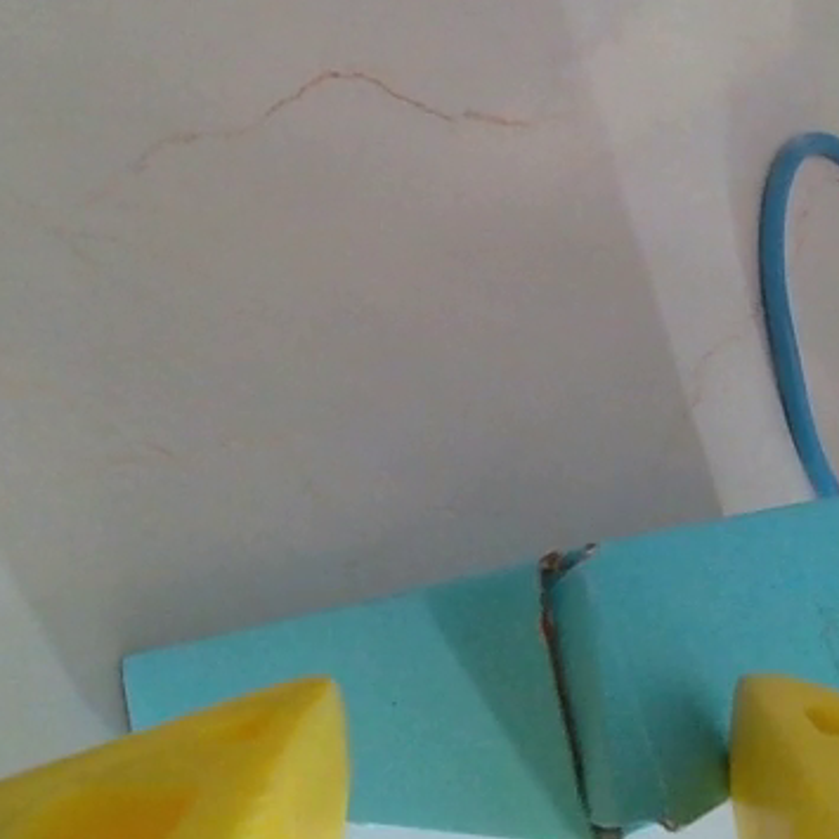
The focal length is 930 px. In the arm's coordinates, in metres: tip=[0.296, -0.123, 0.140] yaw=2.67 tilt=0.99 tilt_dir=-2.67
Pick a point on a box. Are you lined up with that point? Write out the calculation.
Box: pixel (828, 620)
Spot straight below the gripper: (516, 724)
Gap right in the image ≈ 0.044 m
Gap up in the image ≈ 0.011 m
Image right, in the arm's axes = (cos(yaw), sin(yaw)) = (cos(2.67), sin(2.67)) = (-0.891, 0.454)
Image up, in the arm's axes = (-sin(yaw), cos(yaw)) = (-0.454, -0.891)
Move = gap right * image right + gap up * image up = 0.044 * (-0.891, 0.454) + 0.011 * (-0.454, -0.891) = (-0.044, 0.010) m
Goal = tip + move = (0.296, -0.123) + (-0.044, 0.010) = (0.252, -0.113) m
Length of the move = sqrt((-0.044)^2 + 0.010^2) = 0.045 m
Lined up (within 0.02 m)? 0.045 >= 0.02, so no
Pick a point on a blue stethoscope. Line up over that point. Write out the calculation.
Blue stethoscope: pixel (828, 310)
Spot straight below the gripper: (516, 724)
Gap right in the image ≈ 0.269 m
Gap up in the image ≈ 0.146 m
Image right, in the arm's axes = (cos(yaw), sin(yaw)) = (cos(2.67), sin(2.67)) = (-0.891, 0.454)
Image up, in the arm's axes = (-sin(yaw), cos(yaw)) = (-0.454, -0.891)
Move = gap right * image right + gap up * image up = 0.269 * (-0.891, 0.454) + 0.146 * (-0.454, -0.891) = (-0.306, -0.008) m
Goal = tip + move = (0.296, -0.123) + (-0.306, -0.008) = (-0.010, -0.131) m
Length of the move = sqrt((-0.306)^2 + (-0.008)^2) = 0.306 m
Lined up before the move (within 0.02 m)? 0.306 >= 0.02, so no
